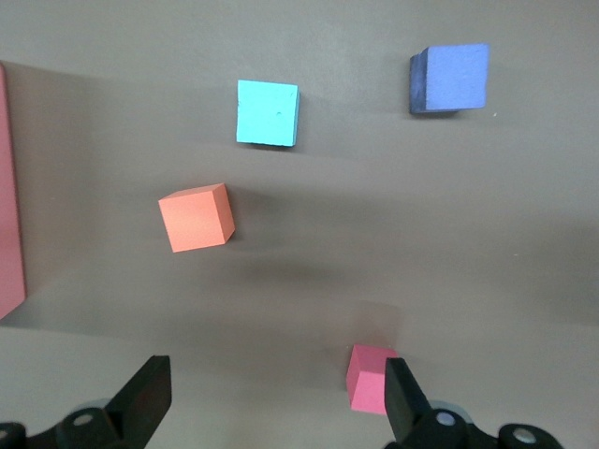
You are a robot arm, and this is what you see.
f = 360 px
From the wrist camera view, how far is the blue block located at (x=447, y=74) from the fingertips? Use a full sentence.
The separation between the fingertips and the blue block located at (x=447, y=74) measures 12 in.

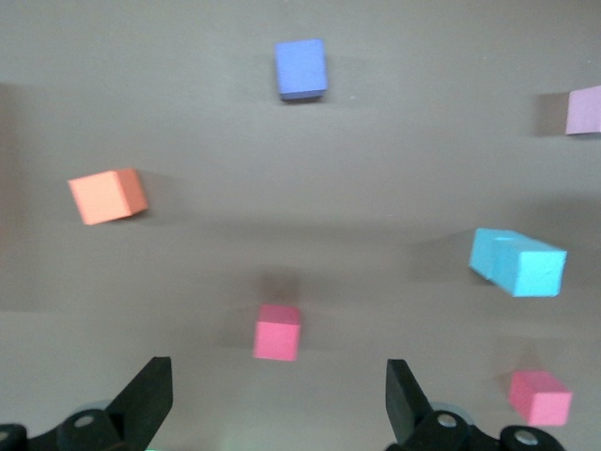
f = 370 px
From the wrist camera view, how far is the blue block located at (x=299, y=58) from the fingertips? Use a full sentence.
The separation between the fingertips and the blue block located at (x=299, y=58) measures 15 in.

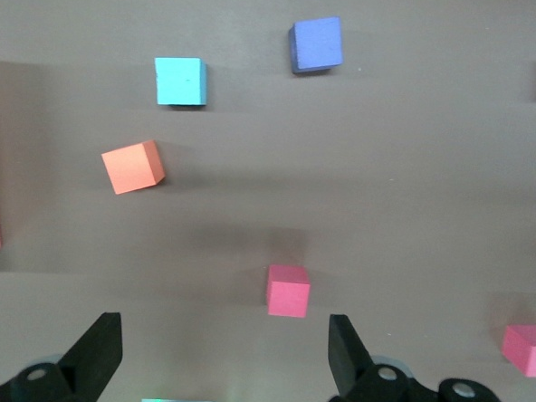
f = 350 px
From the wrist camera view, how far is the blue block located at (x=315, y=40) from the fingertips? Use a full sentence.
The separation between the fingertips and the blue block located at (x=315, y=40) measures 15 in.

